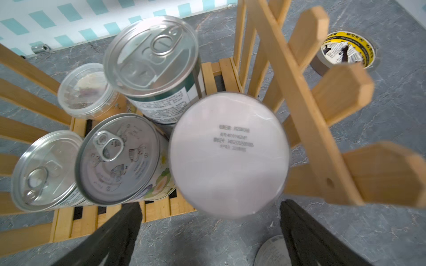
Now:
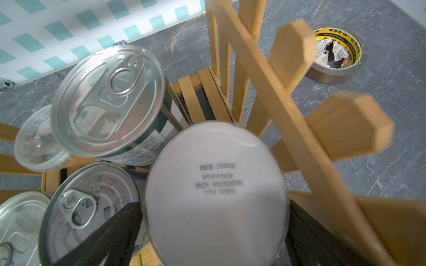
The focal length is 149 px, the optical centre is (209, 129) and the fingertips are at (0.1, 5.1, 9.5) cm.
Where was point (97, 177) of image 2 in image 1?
[127, 124]
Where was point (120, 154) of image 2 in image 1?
[153, 101]
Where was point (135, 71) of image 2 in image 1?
[174, 39]
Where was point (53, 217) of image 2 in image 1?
[87, 149]
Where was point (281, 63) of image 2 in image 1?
[298, 45]
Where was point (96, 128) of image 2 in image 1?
[137, 77]
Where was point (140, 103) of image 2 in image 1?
[175, 64]
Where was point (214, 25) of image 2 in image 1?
[243, 14]
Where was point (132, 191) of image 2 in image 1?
[153, 140]
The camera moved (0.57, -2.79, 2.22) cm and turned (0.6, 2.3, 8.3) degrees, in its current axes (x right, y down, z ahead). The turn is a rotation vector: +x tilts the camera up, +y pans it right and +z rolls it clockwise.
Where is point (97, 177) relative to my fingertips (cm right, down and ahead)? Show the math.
Same point in image 1: (127, 124)
Lens distortion: small, but non-square pixels can throw off triangulation
Depth ≈ 12.0 cm
Right of the camera ≈ -9.0 cm
Down from the camera ≈ 3.6 cm
From the fingertips = (right, down, depth) - fingertips = (-9.0, 3.6, 12.0) - (0.1, 5.1, 9.5) = (-9.1, -1.5, 2.5) cm
Between the fingers? no
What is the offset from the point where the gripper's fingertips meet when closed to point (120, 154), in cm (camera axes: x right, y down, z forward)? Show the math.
Same point in image 1: (153, 101)
Lens distortion: small, but non-square pixels can throw off triangulation
Depth ≈ 9.4 cm
Right of the camera = (x - centre x) * depth / focal length = (120 - 209) * 9.4 / 149 = -5.6 cm
Down from the camera = (y - centre y) * depth / focal length = (154 - 129) * 9.4 / 149 = 1.6 cm
From the fingertips = (right, down, depth) - fingertips = (-5.6, 1.6, 9.4) - (0.1, 5.1, 9.5) = (-5.7, -3.5, -0.1) cm
Between the fingers? no
